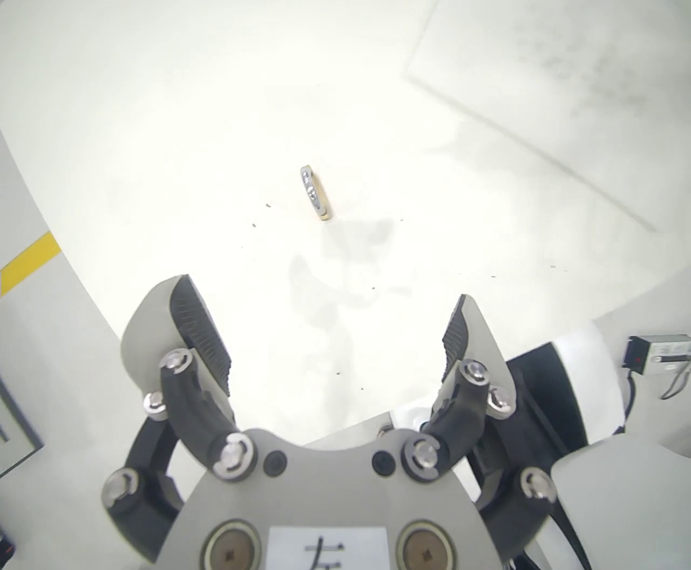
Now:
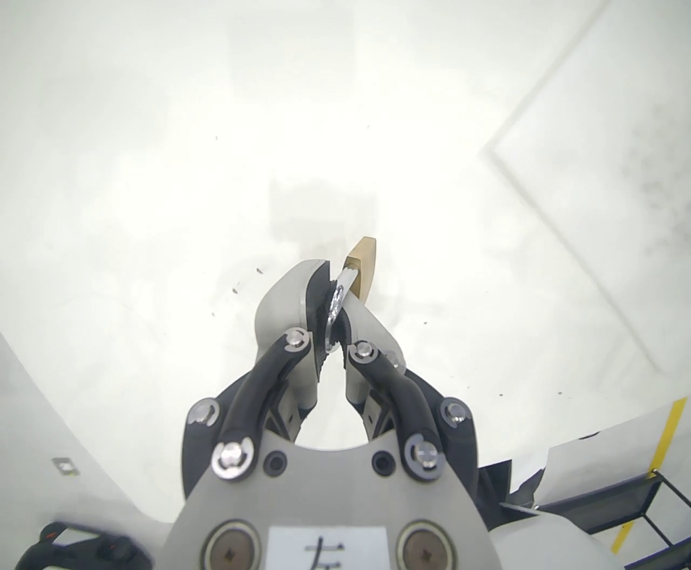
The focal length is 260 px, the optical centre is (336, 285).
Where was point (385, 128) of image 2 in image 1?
[329, 82]
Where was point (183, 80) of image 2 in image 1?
[199, 90]
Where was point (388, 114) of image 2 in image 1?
[329, 72]
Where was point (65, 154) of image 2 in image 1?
[133, 156]
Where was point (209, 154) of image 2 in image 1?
[221, 131]
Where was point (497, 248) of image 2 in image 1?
[439, 144]
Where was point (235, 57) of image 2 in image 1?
[227, 68]
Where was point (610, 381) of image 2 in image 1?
[603, 247]
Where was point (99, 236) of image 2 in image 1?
[159, 206]
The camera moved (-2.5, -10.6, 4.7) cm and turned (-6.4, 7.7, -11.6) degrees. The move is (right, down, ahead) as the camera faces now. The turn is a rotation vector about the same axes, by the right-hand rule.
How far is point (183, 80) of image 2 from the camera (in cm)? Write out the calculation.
In image 1: (199, 90)
Lens distortion: too large to triangulate
Depth by eye: about 13.6 cm
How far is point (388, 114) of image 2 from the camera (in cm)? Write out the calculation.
In image 1: (329, 72)
Lens distortion: too large to triangulate
Depth by eye: about 14.6 cm
